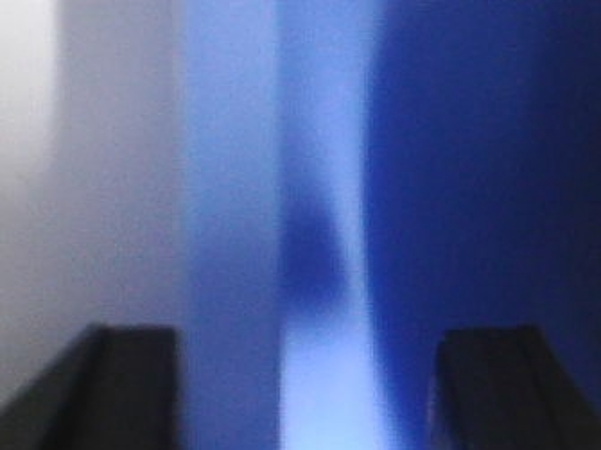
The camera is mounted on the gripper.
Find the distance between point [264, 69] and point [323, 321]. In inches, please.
The distance is about 1.8in.
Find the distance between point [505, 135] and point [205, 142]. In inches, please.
The distance is about 2.6in.
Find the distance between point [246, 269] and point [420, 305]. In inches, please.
The distance is about 1.6in.
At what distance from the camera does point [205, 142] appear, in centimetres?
It's about 13.6cm away.
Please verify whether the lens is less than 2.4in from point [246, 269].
no
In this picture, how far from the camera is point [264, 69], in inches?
Approximately 5.4in.
